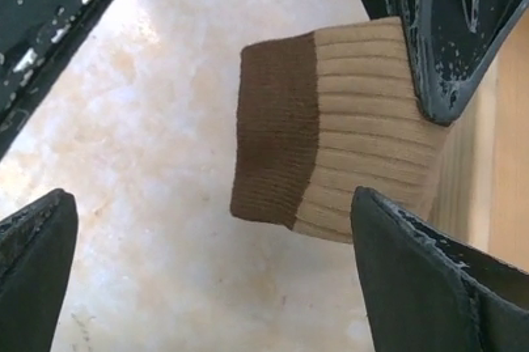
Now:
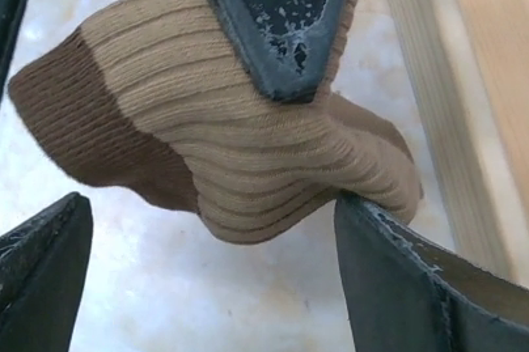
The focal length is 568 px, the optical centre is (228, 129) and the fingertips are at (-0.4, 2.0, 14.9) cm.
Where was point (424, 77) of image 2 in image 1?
[445, 158]
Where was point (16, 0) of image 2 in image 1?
out of view
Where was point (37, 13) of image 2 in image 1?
out of view
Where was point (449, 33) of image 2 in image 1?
[482, 132]
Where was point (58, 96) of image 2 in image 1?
[277, 62]
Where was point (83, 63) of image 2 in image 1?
[306, 51]
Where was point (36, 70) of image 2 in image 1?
[273, 43]
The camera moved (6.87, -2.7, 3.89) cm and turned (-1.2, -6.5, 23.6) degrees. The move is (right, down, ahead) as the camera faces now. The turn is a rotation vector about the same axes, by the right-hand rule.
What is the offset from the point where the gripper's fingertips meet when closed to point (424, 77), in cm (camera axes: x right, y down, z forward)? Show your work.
Same point in image 1: (445, 158)
Lens distortion: small
Corrected for the turn = (445, 158) rotated by (1.2, 6.5, -23.6) degrees = (511, 40)
Disparity in x = 511 − 424 = 87 px
Pixels from centre = 511 − 228 = 283 px
Depth = (focal length × move right − pixels from centre × move ahead) ÷ disparity = (568 × 6.87 − 283 × 3.89) ÷ 87 = (3902.16 − 1100.87) ÷ 87 = 2801.29 ÷ 87 = 32.2 cm
Right of the camera = (x − centre x) × depth ÷ focal length = (424 − 228) × 32.2 ÷ 568 = 11.1 cm
Down from the camera = (y − centre y) × depth ÷ focal length = (77 − 129) × 32.2 ÷ 568 = -2.9 cm
From the fingertips = (right, down, depth) − fingertips = (11.1, -2.9, 32.2) − (-0.4, 2.0, 14.9) = (11.5, -4.9, 17.3) cm
Between the fingers? no
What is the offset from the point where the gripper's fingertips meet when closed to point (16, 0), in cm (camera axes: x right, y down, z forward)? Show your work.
Same point in image 1: out of view, so can't triangulate
Estimated depth ≈ 35.8 cm
Right of the camera = (x − centre x) × depth ÷ focal length = (16 − 228) × 35.8 ÷ 568 = -13.4 cm
Down from the camera = (y − centre y) × depth ÷ focal length = (0 − 129) × 35.8 ÷ 568 = -8.1 cm
From the fingertips = (right, down, depth) − fingertips = (-13.4, -8.1, 35.8) − (-0.4, 2.0, 14.9) = (-13.0, -10.1, 20.9) cm
Between the fingers? no
